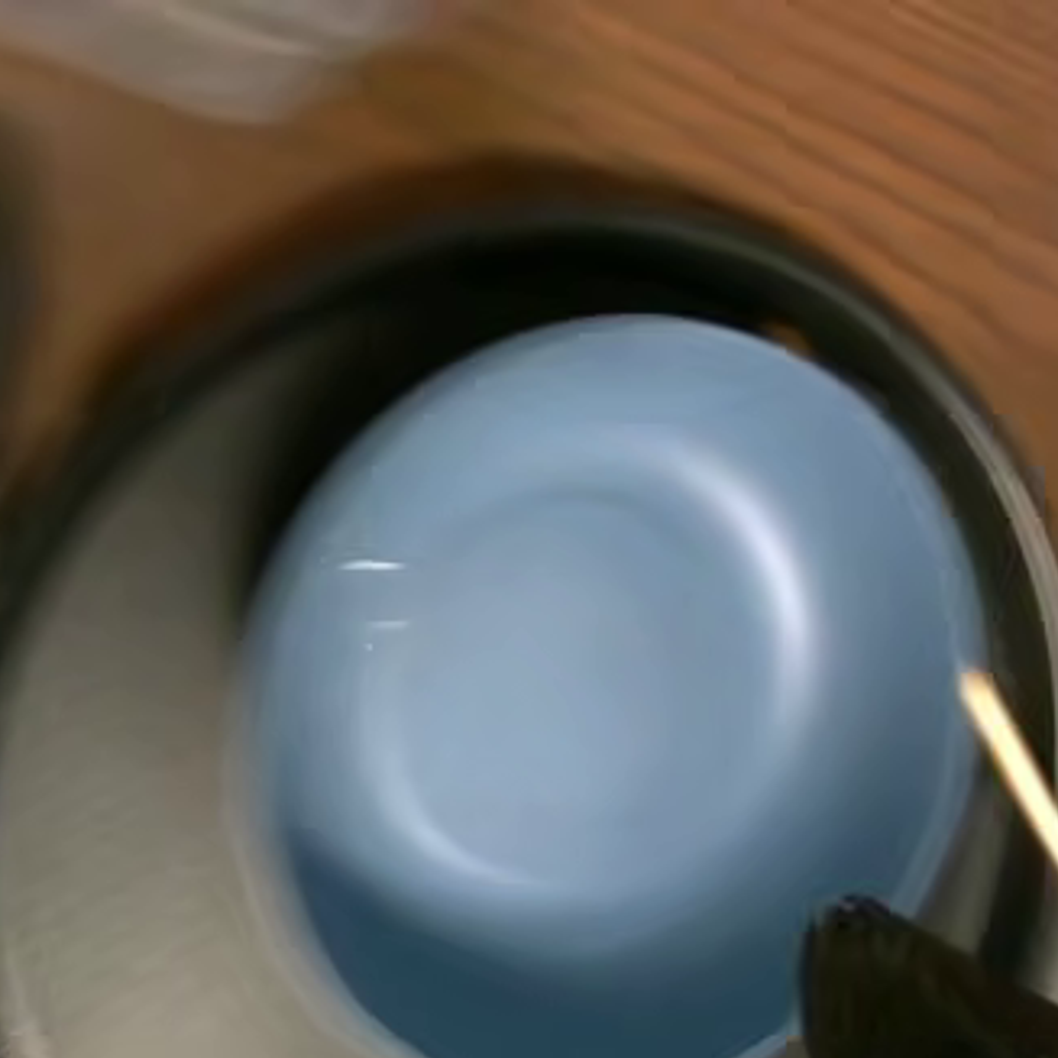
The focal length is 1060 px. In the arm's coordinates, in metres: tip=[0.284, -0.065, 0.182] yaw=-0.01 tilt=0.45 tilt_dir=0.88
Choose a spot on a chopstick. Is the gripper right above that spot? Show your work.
Chopstick: at (1036, 787)
Going straight down, the gripper lands at: (170, 634)
Gap right in the image ≈ 0.280 m
Gap up in the image ≈ -0.059 m
Image right, in the arm's axes = (cos(yaw), sin(yaw)) = (cos(-0.01), sin(-0.01)) = (1.000, -0.010)
Image up, in the arm's axes = (-sin(yaw), cos(yaw)) = (0.010, 1.000)
Move = gap right * image right + gap up * image up = 0.280 * (1.000, -0.010) + (-0.059) * (0.010, 1.000) = (0.279, -0.062) m
Target = tip + move = (0.284, -0.065) + (0.279, -0.062) = (0.563, -0.127) m
Length of the move = sqrt(0.279^2 + (-0.062)^2) = 0.286 m
Lined up (within 0.02 m)? 0.286 >= 0.02, so no
